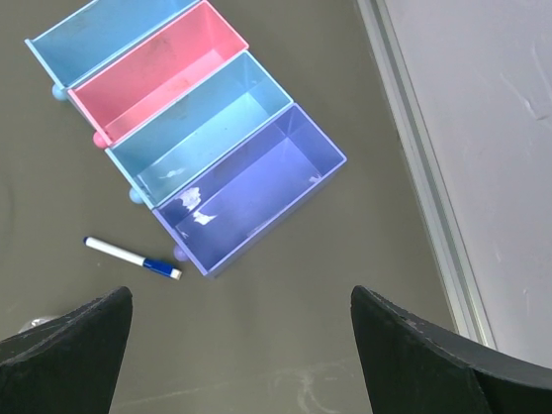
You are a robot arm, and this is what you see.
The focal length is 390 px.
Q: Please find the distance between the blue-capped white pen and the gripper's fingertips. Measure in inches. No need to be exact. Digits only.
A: 11
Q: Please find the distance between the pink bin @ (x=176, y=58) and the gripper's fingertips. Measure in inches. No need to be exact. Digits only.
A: 14
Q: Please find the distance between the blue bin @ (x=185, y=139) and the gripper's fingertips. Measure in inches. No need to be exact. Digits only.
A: 13
